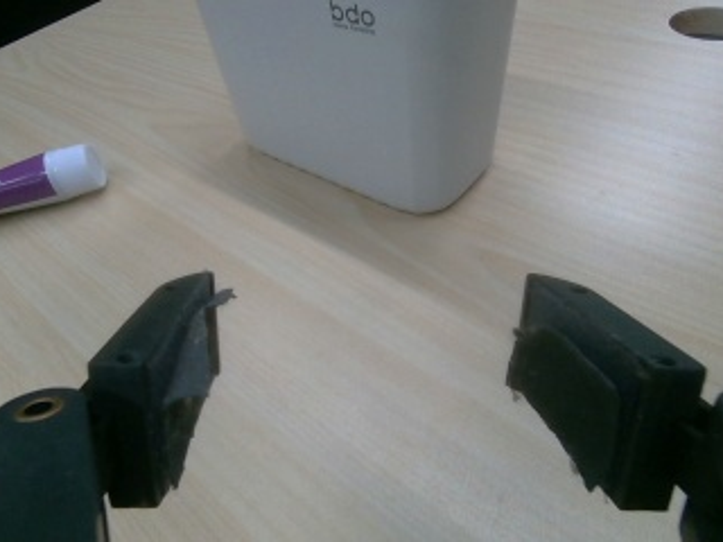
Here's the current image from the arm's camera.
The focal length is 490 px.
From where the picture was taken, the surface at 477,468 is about 164 mm away.
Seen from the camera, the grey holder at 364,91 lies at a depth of 202 mm.
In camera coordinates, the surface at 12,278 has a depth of 243 mm.
